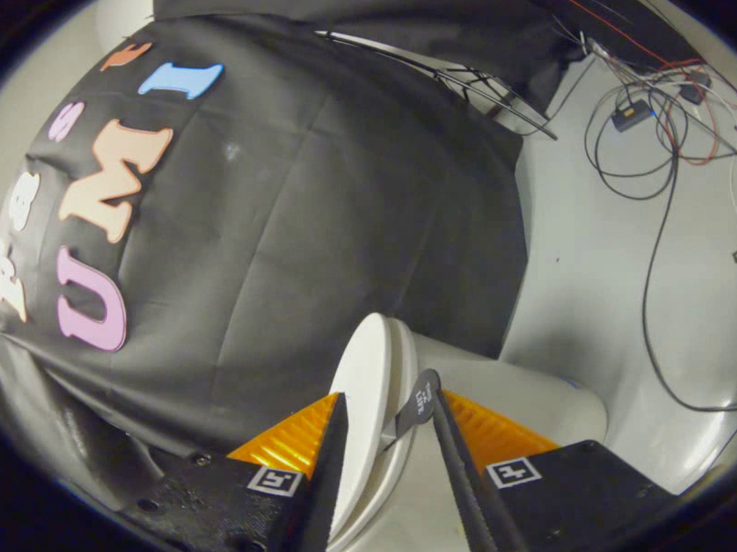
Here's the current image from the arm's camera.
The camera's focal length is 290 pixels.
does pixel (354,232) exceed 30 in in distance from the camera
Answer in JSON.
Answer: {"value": false}
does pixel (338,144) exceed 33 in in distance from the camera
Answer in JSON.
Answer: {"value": false}
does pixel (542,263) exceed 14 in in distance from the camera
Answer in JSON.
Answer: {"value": true}
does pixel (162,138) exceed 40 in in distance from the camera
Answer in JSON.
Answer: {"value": false}
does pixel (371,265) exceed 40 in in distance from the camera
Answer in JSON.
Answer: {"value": false}
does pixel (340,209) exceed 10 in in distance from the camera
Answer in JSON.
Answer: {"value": true}
